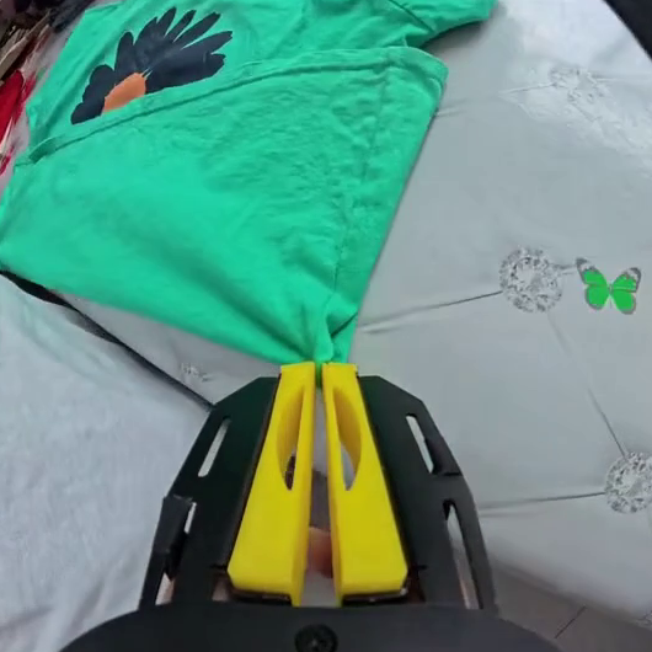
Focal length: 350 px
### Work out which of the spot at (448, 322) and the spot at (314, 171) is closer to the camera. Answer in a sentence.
Between the spot at (448, 322) and the spot at (314, 171), the one more in the foreground is the spot at (448, 322).

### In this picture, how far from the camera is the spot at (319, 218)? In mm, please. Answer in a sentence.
In this image, the depth of the spot at (319, 218) is roughly 233 millimeters.

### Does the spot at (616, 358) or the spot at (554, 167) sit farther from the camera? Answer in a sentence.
In this photo, of the spot at (616, 358) and the spot at (554, 167), the more distant one is the spot at (554, 167).

